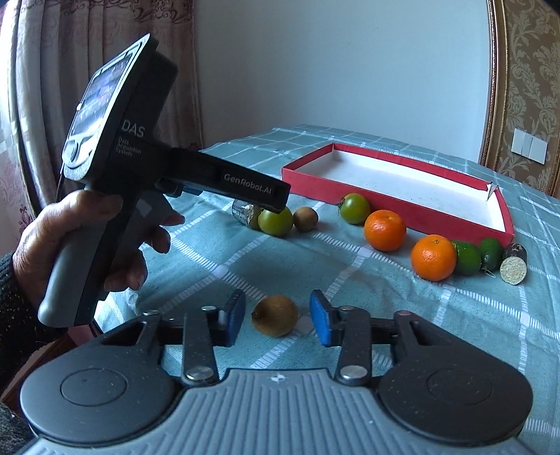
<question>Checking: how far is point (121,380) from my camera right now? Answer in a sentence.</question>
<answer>Relative to the camera, point (121,380) sits at a depth of 1.8 in.</answer>
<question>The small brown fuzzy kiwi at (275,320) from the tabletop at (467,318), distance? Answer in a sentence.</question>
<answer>Between the small brown fuzzy kiwi at (275,320) and the tabletop at (467,318), the distance is 6.3 in.</answer>
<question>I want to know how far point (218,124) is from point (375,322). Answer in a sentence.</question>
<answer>The distance from point (218,124) to point (375,322) is 49.5 in.</answer>
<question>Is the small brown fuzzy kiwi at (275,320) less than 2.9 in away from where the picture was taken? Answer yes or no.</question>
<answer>No</answer>
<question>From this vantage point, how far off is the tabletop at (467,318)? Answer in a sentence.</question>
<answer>Along the camera's viewing axis, the tabletop at (467,318) is 6.6 in out.</answer>
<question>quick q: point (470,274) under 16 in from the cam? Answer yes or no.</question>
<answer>Yes</answer>
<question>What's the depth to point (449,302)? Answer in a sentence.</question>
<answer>From the viewpoint of this photo, point (449,302) is 7.2 in away.</answer>
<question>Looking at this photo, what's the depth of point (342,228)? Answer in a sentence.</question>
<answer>Relative to the camera, point (342,228) sits at a depth of 11.4 in.</answer>
